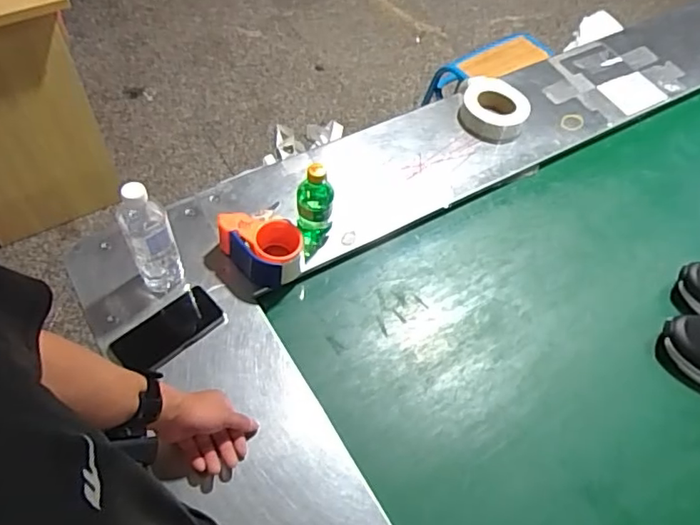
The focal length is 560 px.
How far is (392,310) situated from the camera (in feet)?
3.165

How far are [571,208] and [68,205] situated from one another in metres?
1.549

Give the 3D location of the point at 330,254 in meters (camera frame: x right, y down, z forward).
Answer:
(-0.034, -0.014, 0.994)

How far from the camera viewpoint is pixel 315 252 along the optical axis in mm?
991

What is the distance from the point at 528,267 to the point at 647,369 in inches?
9.92

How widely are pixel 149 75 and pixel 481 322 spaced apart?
1906 mm

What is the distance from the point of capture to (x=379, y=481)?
0.828 metres

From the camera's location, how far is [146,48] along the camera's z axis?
2.368 metres

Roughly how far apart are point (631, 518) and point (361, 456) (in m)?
0.387

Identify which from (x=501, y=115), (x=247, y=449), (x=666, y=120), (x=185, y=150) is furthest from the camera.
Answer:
(x=185, y=150)

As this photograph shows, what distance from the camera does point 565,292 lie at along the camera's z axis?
3.252 feet

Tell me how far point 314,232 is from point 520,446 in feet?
1.580

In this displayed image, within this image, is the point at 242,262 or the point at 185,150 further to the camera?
the point at 185,150

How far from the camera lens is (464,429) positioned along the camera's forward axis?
86.5cm

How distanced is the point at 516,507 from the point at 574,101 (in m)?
0.882

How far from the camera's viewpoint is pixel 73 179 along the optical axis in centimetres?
181.3

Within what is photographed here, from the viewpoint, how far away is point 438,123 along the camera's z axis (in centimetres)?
118.2

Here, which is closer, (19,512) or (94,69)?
(19,512)

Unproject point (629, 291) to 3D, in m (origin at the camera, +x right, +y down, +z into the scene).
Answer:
(0.498, 0.052, 1.007)

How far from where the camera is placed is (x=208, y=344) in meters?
0.884

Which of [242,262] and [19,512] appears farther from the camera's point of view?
[242,262]

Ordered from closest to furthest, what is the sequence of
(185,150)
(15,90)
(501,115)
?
(501,115)
(15,90)
(185,150)

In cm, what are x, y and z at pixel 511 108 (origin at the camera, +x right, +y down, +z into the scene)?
(33.5, -31.9, 116.7)
